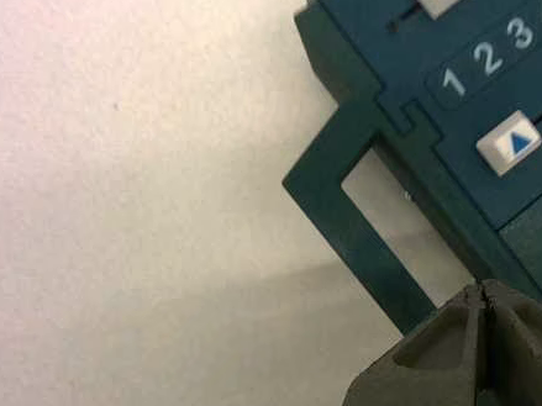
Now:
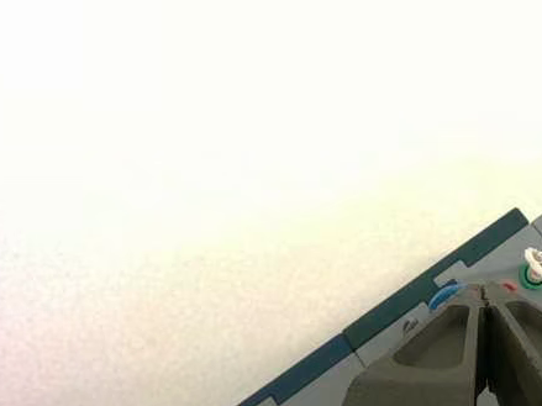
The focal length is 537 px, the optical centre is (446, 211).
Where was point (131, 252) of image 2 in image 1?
out of view
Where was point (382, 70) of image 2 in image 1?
out of view
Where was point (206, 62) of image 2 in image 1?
out of view
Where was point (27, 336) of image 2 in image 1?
out of view
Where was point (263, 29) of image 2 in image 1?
out of view
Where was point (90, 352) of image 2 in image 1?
out of view
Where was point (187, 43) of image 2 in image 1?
out of view
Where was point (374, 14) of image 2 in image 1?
out of view
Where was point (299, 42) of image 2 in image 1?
out of view
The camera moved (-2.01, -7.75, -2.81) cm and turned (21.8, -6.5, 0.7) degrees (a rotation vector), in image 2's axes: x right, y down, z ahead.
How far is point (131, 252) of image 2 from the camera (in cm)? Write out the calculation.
In image 1: out of view, so can't triangulate
Depth by eye ≈ 32.4 cm
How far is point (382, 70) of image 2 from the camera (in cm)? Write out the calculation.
In image 1: out of view, so can't triangulate
Depth by eye ≈ 37.7 cm
